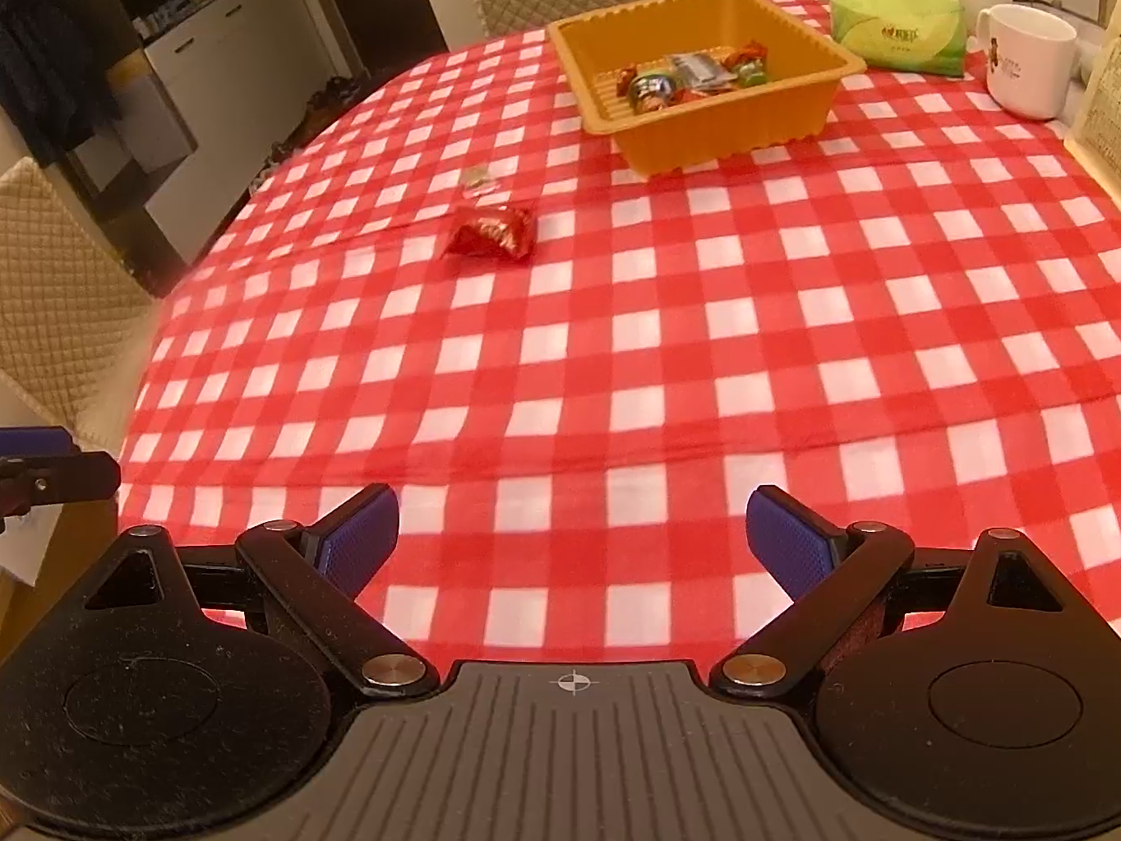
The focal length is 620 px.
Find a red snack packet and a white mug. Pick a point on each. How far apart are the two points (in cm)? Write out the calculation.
Red snack packet: pixel (485, 230), depth ≈ 41.7 cm
White mug: pixel (1028, 45), depth ≈ 35.1 cm
Difference across the image ≈ 45.9 cm
Depth difference = 41.7 - 35.1 = 6.6 cm
Total distance = √(difference across the image² + depth difference²) = √(45.9² + 6.6²) = 46.4 cm
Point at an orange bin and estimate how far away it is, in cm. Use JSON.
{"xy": [718, 19], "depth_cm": 57.9}
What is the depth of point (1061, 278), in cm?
29.2
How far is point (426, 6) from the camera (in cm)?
288.3
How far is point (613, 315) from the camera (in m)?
0.368
